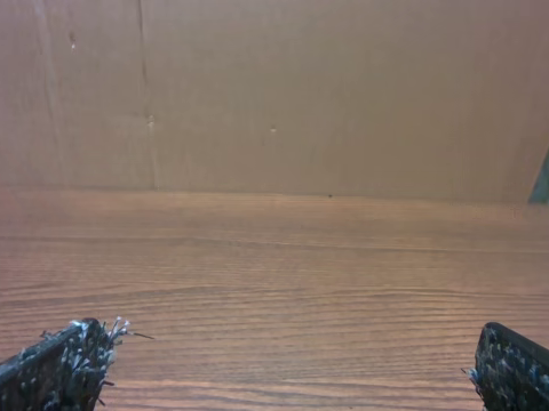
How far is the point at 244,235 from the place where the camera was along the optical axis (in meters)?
0.504

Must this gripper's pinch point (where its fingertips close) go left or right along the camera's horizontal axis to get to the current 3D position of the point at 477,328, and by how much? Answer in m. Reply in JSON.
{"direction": "right", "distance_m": 0.195}

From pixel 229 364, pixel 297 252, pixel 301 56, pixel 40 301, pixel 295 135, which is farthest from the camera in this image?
pixel 295 135

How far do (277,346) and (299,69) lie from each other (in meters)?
0.400

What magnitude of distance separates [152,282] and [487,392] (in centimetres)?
37.2

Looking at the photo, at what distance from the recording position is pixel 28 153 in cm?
61.2

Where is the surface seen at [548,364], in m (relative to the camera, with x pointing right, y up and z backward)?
(0.053, -0.031, -0.068)

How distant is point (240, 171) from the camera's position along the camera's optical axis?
0.623 metres

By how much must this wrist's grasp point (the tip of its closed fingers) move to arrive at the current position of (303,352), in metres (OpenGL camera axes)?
(0.020, -0.095, -0.230)

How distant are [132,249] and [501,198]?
61.0 cm

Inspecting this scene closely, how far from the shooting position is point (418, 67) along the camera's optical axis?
0.550 meters

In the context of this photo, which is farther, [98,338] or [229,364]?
[229,364]

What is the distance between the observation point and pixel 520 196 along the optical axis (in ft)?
2.090

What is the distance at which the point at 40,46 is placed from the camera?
547 mm

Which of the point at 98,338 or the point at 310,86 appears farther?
the point at 310,86

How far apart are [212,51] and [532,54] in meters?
0.485

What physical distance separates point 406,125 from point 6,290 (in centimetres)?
56.6

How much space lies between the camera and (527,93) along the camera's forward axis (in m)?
0.561

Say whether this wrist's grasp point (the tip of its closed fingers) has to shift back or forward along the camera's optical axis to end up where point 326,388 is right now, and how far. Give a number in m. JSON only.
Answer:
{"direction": "forward", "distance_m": 0.197}

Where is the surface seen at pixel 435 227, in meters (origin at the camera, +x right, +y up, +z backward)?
(0.240, -0.033, -0.540)

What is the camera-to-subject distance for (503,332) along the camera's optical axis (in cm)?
8.2

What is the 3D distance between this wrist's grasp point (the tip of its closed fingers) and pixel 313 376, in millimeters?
235

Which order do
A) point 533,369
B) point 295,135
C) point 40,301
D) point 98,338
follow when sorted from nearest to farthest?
point 533,369 → point 98,338 → point 40,301 → point 295,135

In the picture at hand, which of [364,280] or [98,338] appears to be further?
[364,280]

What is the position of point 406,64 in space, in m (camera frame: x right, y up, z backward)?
(0.200, 0.214, -0.548)

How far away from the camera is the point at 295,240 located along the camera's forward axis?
49.8 cm

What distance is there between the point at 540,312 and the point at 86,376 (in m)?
0.442
